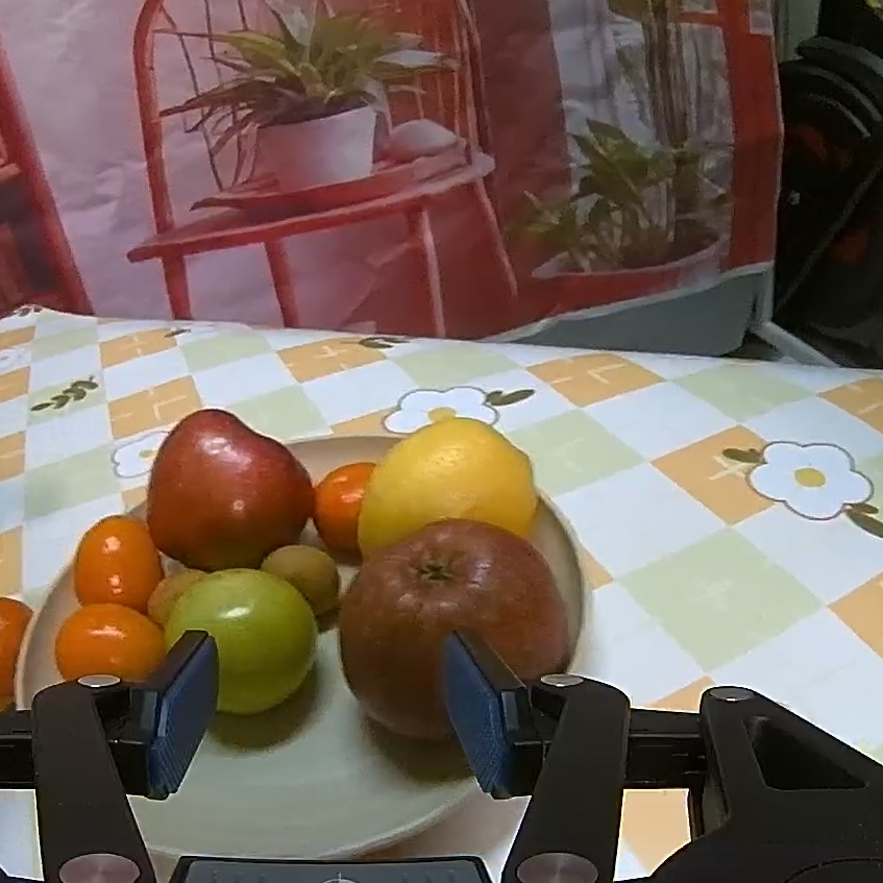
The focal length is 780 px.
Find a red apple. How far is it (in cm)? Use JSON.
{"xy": [228, 488], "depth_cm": 27.0}
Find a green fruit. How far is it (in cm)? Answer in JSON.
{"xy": [247, 634], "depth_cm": 22.4}
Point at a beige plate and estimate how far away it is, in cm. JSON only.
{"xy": [340, 787], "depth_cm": 21.6}
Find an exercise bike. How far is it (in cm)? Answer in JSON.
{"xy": [861, 187], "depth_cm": 91.0}
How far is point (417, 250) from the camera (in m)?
0.952
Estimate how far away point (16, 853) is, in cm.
21.4
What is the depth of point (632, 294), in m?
1.066
